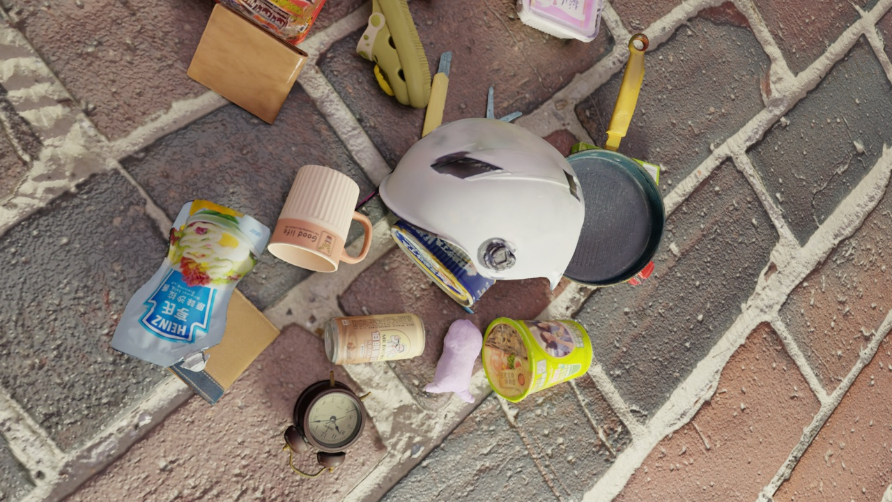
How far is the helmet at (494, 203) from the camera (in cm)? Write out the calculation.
Opposite edges: (411, 146), (572, 259)
Actual size: about 23.9 cm
Apparent size = sqrt((572 - 411)^2 + (259 - 146)^2) = 197 px
Focal length: about 640 px
Distance = focal length * actual size / apparent size = 640 * 23.9 / 197 = 77.6 cm
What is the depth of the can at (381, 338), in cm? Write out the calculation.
Opposite edges: (323, 341), (425, 335)
Actual size: about 12.7 cm
Apparent size = sqrt((425 - 323)^2 + (341 - 335)^2) = 102 px
Distance = focal length * actual size / apparent size = 640 * 12.7 / 102 = 79.7 cm
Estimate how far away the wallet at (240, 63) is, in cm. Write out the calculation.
Opposite edges: (201, 36), (291, 89)
Actual size: about 12.3 cm
Apparent size = sqrt((291 - 201)^2 + (89 - 36)^2) = 104 px
Distance = focal length * actual size / apparent size = 640 * 12.3 / 104 = 75.7 cm
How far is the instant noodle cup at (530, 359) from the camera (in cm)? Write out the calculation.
Opposite edges: (481, 357), (592, 357)
Actual size: about 15.2 cm
Apparent size = 592 - 481 = 111 px
Distance = focal length * actual size / apparent size = 640 * 15.2 / 111 = 87.6 cm
